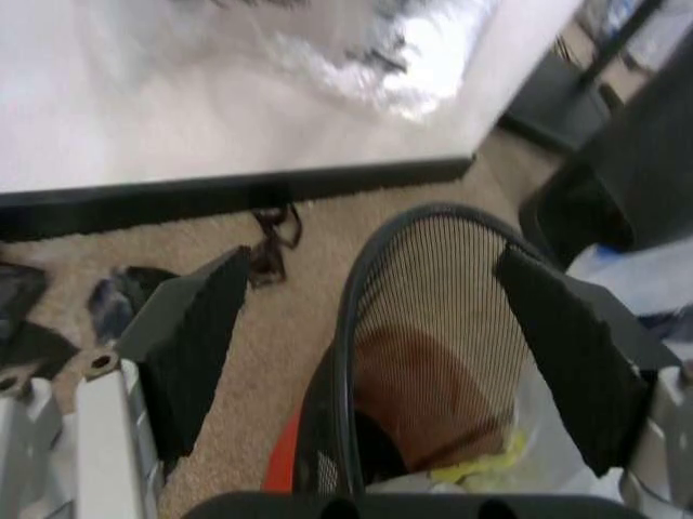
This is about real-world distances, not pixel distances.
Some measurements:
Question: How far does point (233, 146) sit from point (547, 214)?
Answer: About 25.6 inches

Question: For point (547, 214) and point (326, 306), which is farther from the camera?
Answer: Point (547, 214)

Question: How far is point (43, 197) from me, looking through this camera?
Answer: About 12.8 inches

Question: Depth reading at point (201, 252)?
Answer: About 16.8 inches

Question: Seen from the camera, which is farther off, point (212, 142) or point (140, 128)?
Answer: Point (212, 142)

